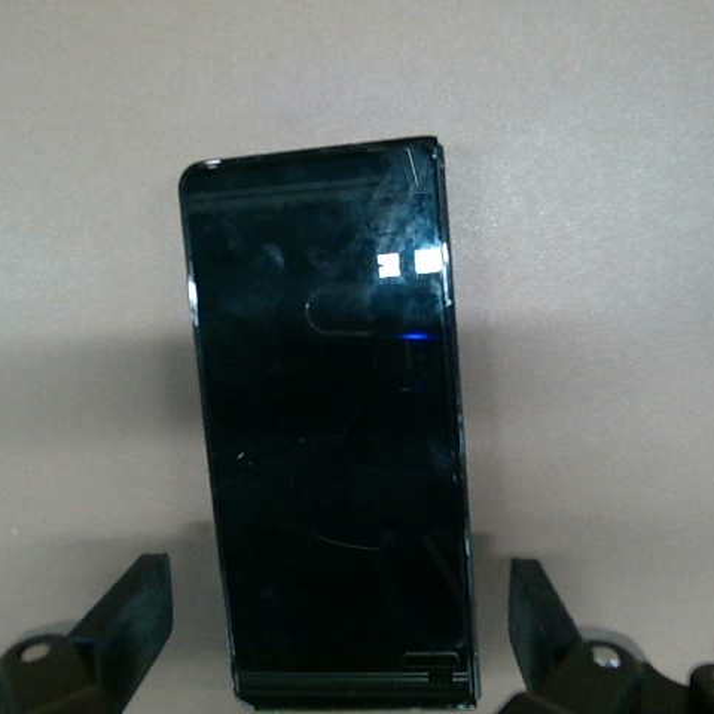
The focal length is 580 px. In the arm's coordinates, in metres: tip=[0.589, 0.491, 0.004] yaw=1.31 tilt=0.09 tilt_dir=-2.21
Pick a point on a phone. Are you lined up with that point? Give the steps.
Phone: at (317, 246)
Spot straight below the gripper: (345, 568)
Offset right in the image ≈ -0.002 m
Offset up in the image ≈ 0.089 m
Image right, in the arm's axes = (cos(yaw), sin(yaw)) = (cos(1.31), sin(1.31)) = (0.258, 0.966)
Image up, in the arm's axes = (-sin(yaw), cos(yaw)) = (-0.966, 0.258)
Move = offset right · image right + offset up · image up = -0.002 · (0.258, 0.966) + 0.089 · (-0.966, 0.258) = (-0.086, 0.021) m
Goal = tip + move = (0.589, 0.491) + (-0.086, 0.021) = (0.503, 0.512) m
Length of the move = √((-0.086)² + 0.021²) = 0.089 m
Lined up (within 0.02 m)? 0.089 ≥ 0.02, so no
